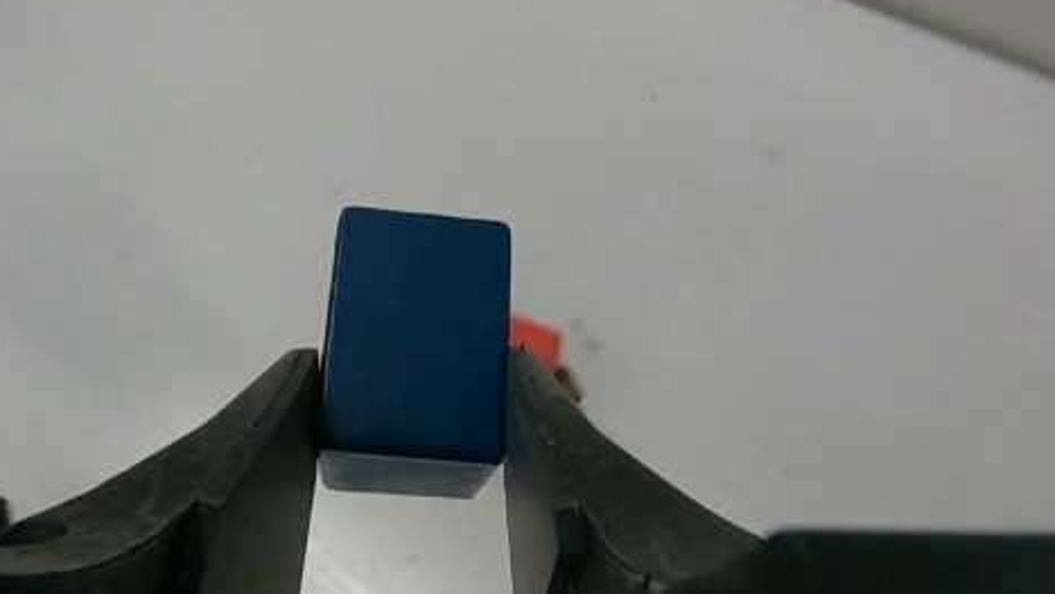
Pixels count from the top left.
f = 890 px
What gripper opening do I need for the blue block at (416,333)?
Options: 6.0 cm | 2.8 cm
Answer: 2.8 cm
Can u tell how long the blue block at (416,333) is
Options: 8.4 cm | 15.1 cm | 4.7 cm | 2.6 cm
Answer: 4.7 cm
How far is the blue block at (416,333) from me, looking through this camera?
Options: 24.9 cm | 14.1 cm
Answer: 14.1 cm
